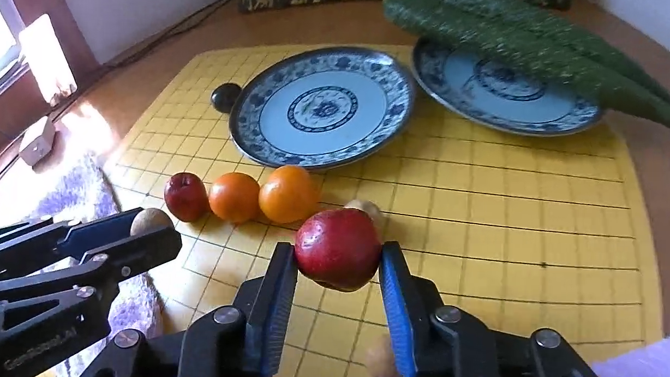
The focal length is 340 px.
[request] After img = np.flipud(img), which side of the red apple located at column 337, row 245 is the dark round fruit located at column 225, row 95 on, left or right?
[reply] left
[request] If this were one lens of a stereo pair, which would show the smaller disparity between left and right images: the dark round fruit located at column 225, row 95 or the red apple?
[reply] the dark round fruit
[request] Is it wrong to say that the dark round fruit located at column 225, row 95 sits left of the red apple from the camera's point of view?
[reply] no
